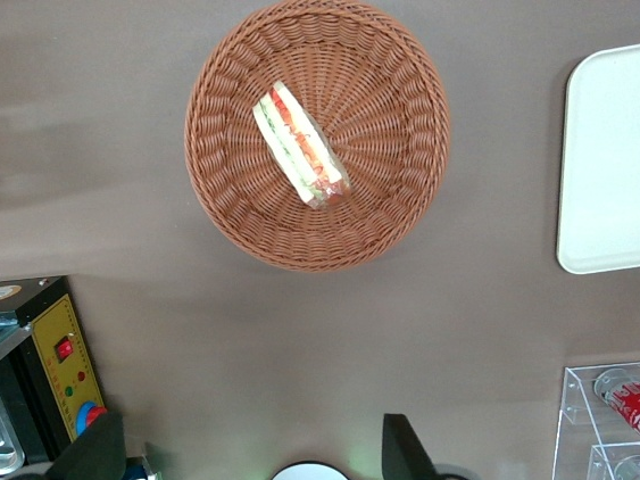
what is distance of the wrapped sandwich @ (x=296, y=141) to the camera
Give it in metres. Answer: 0.452 m
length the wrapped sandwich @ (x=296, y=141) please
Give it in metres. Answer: 0.153 m
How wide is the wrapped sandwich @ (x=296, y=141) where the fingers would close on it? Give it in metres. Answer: 0.053 m
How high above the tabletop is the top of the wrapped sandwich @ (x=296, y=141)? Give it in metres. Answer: 0.131 m
